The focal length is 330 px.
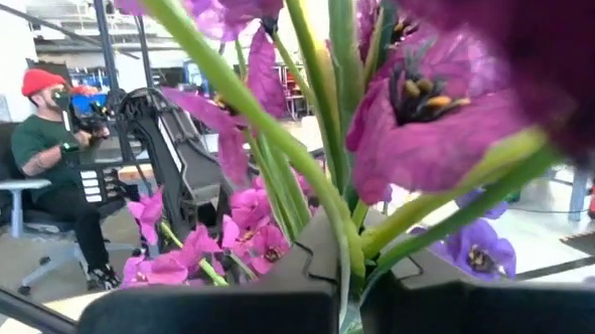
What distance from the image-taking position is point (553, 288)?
34mm

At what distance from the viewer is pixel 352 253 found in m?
0.079

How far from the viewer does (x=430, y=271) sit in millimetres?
62

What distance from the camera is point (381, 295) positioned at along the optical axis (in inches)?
2.72

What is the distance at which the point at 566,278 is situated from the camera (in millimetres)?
1966

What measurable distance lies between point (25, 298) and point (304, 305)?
0.595 meters

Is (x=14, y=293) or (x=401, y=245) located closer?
(x=401, y=245)

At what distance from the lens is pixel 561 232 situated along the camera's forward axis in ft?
8.257

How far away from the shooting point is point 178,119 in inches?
18.55

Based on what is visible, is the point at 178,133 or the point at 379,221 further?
the point at 178,133

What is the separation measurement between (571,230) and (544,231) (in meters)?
0.206

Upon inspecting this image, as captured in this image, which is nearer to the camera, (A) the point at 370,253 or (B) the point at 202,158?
(A) the point at 370,253

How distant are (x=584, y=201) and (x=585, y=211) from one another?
0.090 m

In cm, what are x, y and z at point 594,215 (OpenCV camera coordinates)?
(253.3, 41.7, 269.3)

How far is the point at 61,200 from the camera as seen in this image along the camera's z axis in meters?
1.809

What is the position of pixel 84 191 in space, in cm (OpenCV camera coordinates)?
(-116.3, 13.4, 179.5)

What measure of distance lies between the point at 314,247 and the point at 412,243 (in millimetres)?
22

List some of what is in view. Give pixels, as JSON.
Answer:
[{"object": "purple stem", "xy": [288, 155]}]
